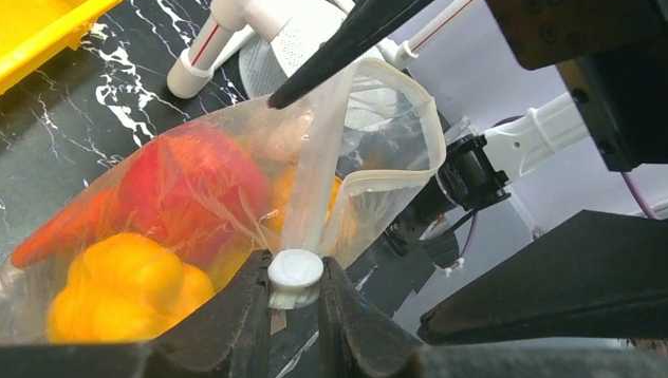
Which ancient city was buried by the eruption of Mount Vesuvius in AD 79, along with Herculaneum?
Pompeii
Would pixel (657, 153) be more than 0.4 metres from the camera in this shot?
No
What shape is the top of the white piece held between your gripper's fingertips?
Round, like a button
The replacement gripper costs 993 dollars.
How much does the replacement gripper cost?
The replacement gripper costs 993 dollars.
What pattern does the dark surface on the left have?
It has a marble pattern with white veins running through black.
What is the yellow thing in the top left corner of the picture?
Part of a yellow plastic tray or bin
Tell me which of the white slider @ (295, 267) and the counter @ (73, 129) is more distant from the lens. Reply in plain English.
That's the counter.
